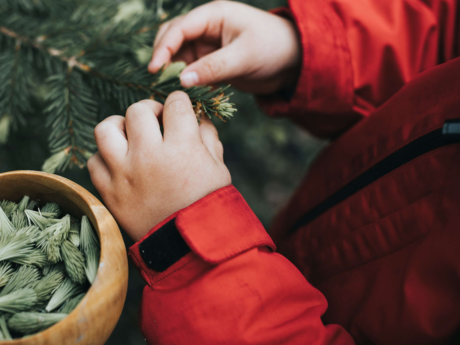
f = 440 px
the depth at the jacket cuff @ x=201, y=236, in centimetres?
21.4 cm

